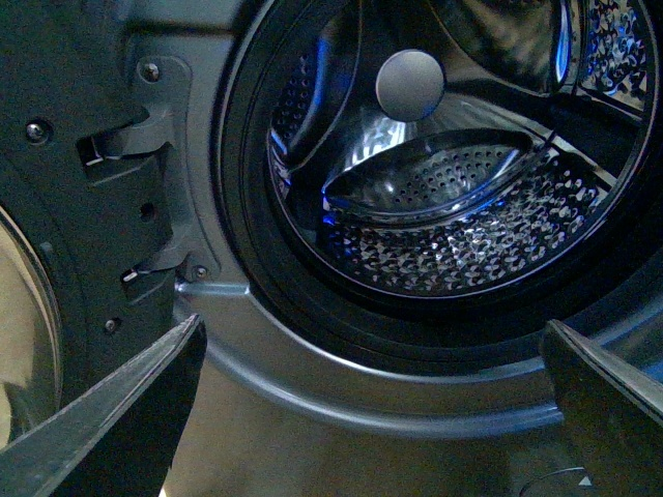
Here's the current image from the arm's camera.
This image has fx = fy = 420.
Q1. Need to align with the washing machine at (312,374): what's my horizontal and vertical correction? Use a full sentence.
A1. To point right at the washing machine at (312,374), I need to shift 0.028 meters left and 0.235 meters down.

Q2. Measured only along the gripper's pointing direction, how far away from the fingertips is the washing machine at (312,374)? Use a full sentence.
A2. Counting only the direction the gripper points, the washing machine at (312,374) is ahead of the jaw tips by 0.211 meters.

